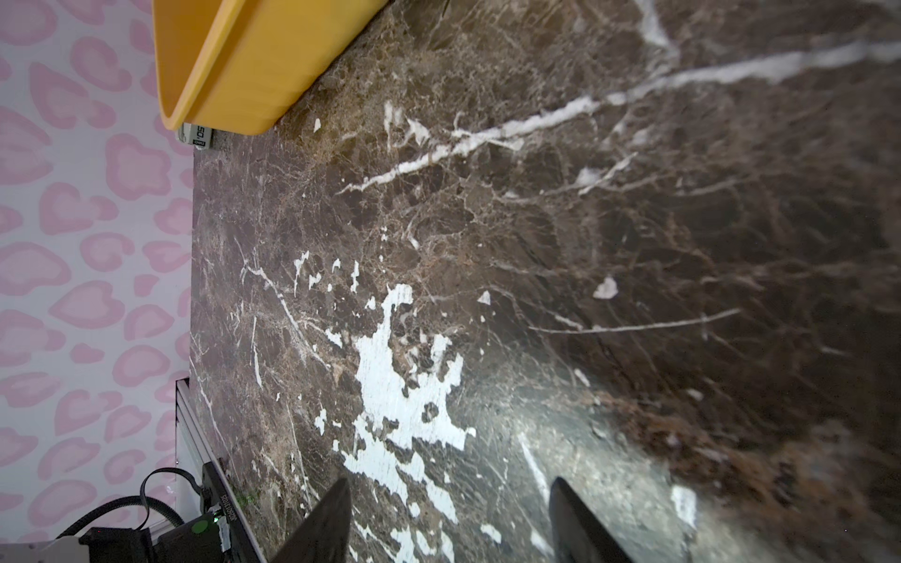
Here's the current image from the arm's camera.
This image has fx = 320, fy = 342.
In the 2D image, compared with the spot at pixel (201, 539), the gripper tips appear higher.
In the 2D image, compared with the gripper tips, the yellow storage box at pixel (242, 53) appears higher.
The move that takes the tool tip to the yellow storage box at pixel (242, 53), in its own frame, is 118 mm left, 116 mm up and 150 mm forward.
